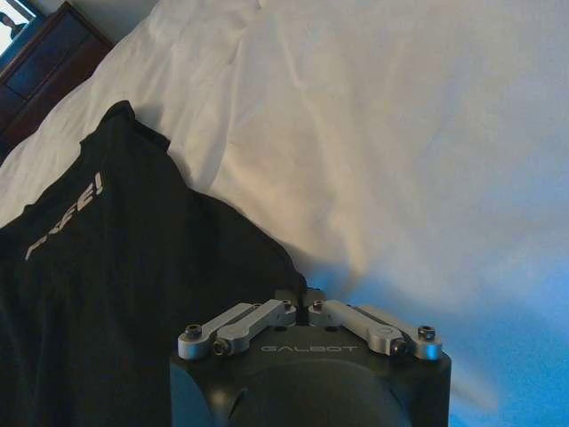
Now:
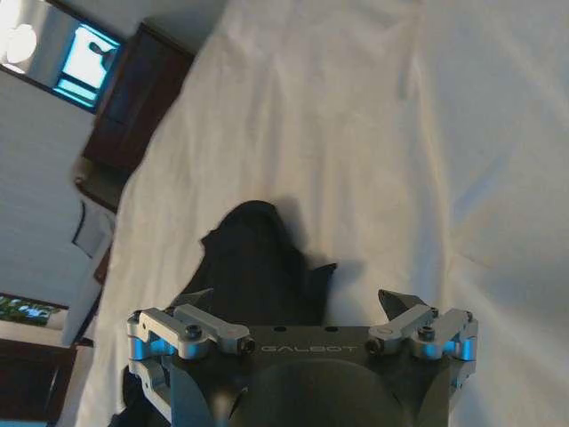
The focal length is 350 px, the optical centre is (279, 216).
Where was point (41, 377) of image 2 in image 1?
out of view
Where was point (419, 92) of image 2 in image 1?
[239, 61]
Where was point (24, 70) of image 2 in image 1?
out of view
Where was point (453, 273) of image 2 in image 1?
[225, 154]
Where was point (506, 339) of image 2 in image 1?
[237, 180]
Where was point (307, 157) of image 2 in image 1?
[173, 107]
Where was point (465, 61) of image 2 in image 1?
[264, 46]
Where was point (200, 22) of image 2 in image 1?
[132, 21]
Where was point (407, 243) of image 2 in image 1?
[209, 143]
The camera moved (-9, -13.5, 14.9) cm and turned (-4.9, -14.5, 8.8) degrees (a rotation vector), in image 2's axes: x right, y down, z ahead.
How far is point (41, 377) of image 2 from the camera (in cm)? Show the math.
Same point in image 1: out of view, so can't triangulate
Depth by eye: about 406.7 cm
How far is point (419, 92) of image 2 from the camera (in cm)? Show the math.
Same point in image 1: (239, 61)
Lens distortion: small
With the camera's turn undone = (239, 61) rotated by (4.9, 14.5, -8.8) degrees = (301, 26)
Shift in x = 301 - 419 = -118 px
Pixels from centre = 301 - 279 = 22 px
Depth = (focal length * move right - pixels from centre * move ahead) / shift = (350 * (-9) - 22 * 14.9) / (-118) = (-3150 - 327.8) / (-118) = -3477.8 / (-118) = 29.5 cm
